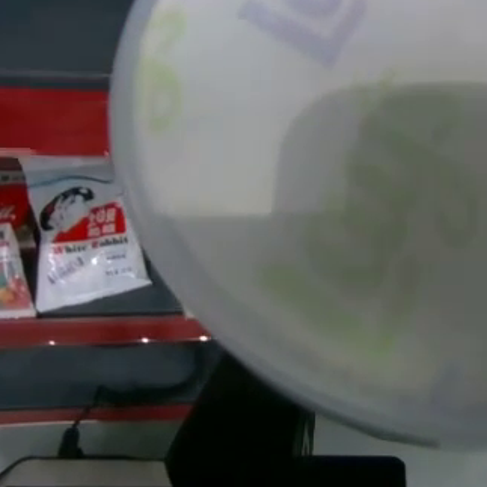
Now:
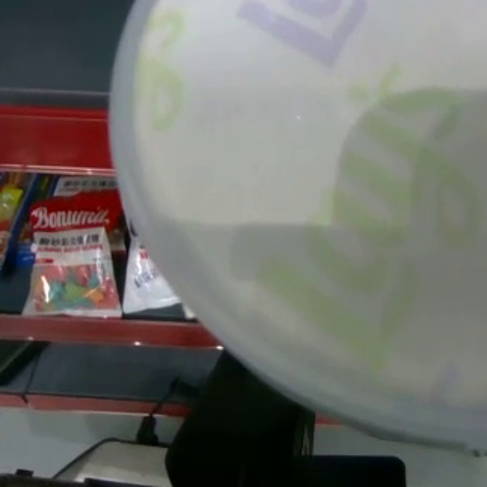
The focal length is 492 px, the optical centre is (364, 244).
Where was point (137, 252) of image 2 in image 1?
[50, 248]
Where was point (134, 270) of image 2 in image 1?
[47, 267]
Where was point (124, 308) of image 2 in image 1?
[38, 307]
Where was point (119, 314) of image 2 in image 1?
[33, 313]
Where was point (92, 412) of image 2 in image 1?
[6, 425]
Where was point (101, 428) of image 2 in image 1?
[14, 448]
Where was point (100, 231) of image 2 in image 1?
[5, 228]
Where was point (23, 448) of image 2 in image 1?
out of view
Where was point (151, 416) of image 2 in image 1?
[75, 427]
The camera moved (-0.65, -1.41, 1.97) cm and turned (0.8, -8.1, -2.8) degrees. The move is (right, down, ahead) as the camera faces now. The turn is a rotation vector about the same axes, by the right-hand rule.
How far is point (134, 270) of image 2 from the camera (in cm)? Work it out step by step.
Same point in image 1: (47, 267)
Lens distortion: small
With the camera's turn undone = (47, 267) rotated by (-0.8, 8.1, 2.8) degrees = (137, 259)
Disparity in y = 259 − 270 = -11 px
Pixels from centre = 259 − 244 = 15 px
Depth = (focal length × move down − pixels from centre × move ahead) ÷ disparity = (492 × (-1.41) − 15 × 1.97) ÷ (-11) = (-693.72 − 29.55) ÷ (-11) = -723.27 ÷ (-11) = 65.8 cm
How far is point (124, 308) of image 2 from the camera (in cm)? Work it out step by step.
Same point in image 1: (38, 307)
Lens distortion: small
With the camera's turn undone = (38, 307) rotated by (-0.8, 8.1, 2.8) degrees = (127, 296)
Disparity in y = 296 − 308 = -12 px
Pixels from centre = 296 − 244 = 52 px
Depth = (focal length × move down − pixels from centre × move ahead) ÷ disparity = (492 × (-1.41) − 52 × 1.97) ÷ (-12) = (-693.72 − 102.44) ÷ (-12) = -796.16 ÷ (-12) = 66.3 cm
